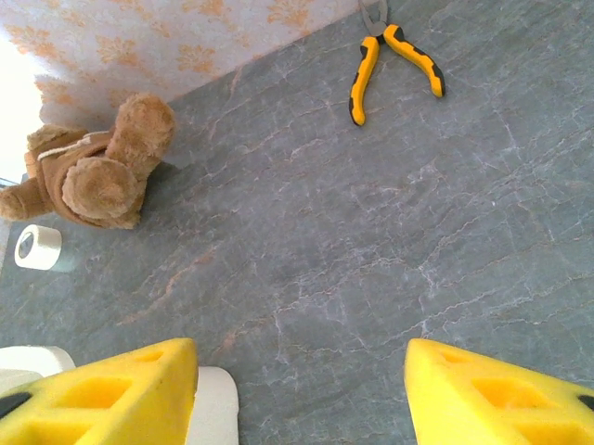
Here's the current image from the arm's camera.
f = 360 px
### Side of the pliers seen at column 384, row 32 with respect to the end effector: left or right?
right

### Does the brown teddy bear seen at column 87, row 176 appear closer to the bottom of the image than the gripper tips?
no

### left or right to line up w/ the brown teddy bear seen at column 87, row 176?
left

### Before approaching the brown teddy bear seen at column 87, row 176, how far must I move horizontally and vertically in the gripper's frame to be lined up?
left 21.0 cm, down 4.4 cm

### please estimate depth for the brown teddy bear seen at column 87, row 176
35.4 cm

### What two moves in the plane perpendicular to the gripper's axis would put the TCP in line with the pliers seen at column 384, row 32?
right 8.2 cm, up 8.3 cm

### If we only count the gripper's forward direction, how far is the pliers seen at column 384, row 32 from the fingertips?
33.1 cm

